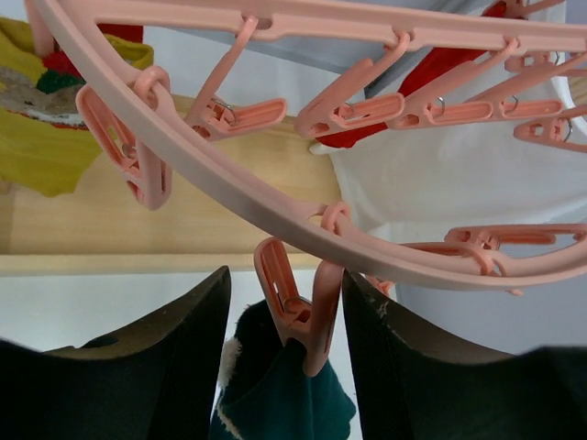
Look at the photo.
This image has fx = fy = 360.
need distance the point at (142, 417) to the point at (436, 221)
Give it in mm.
~461 mm

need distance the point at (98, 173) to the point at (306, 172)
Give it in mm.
~314 mm

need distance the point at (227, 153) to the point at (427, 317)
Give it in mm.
~430 mm

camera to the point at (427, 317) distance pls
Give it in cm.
Its depth is about 61.1 cm.

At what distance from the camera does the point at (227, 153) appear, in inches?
Approximately 21.8 in.

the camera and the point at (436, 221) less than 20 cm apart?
nope

